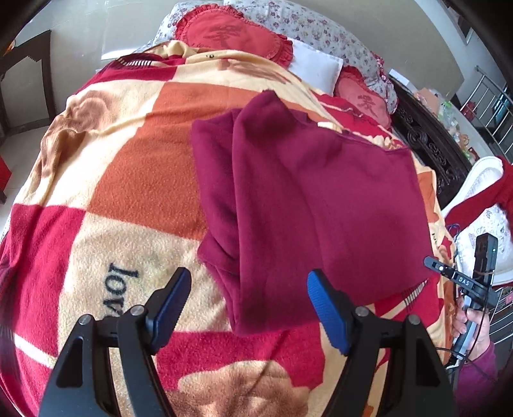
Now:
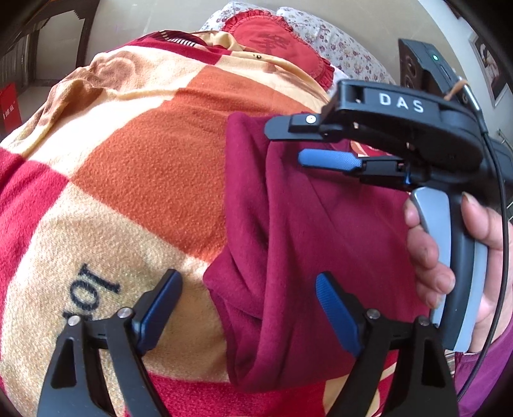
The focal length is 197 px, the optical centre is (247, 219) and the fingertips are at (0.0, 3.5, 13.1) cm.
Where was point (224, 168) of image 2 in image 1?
[195, 170]
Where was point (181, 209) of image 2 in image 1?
[170, 209]
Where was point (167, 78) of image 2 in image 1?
[135, 106]
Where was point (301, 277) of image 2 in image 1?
[269, 238]
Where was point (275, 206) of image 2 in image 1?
[239, 188]
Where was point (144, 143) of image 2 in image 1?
[132, 169]
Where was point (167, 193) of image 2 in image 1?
[157, 200]
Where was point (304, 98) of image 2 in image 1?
[258, 85]
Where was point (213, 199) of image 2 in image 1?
[192, 195]
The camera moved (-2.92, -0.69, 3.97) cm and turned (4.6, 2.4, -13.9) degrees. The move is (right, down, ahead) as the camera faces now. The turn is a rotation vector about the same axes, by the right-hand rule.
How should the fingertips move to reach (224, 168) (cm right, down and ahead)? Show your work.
Same point in image 1: (195, 170)
Lens distortion: small
With the camera's turn undone = (195, 170) rotated by (-4.6, -2.4, 13.9) degrees = (199, 174)
Disparity in x = 199 - 224 = -25 px
Pixels from centre = 199 - 247 = -48 px
Depth = (focal length * move right - pixels from centre * move ahead) / disparity = (197 * (-2.92) - (-48) * 3.97) / (-25) = (-575.24 - (-190.56)) / (-25) = -384.68 / (-25) = 15.4 cm
Right of the camera ~ -1.9 cm
Down from the camera ~ -4.1 cm
From the fingertips = (right, down, depth) - fingertips = (-1.9, -4.1, 15.4) - (0.0, 3.5, 13.1) = (-1.9, -7.6, 2.3) cm
Between the fingers? no
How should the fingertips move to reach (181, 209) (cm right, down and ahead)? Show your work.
Same point in image 1: (170, 209)
Lens distortion: too large to triangulate
Depth by eye ~ 12.1 cm
Right of the camera = (x - centre x) * depth / focal length = (181 - 247) * 12.1 / 197 = -4.1 cm
Down from the camera = (y - centre y) * depth / focal length = (209 - 219) * 12.1 / 197 = -0.6 cm
From the fingertips = (right, down, depth) - fingertips = (-4.1, -0.6, 12.1) - (0.0, 3.5, 13.1) = (-4.1, -4.1, -1.0) cm
Between the fingers? no
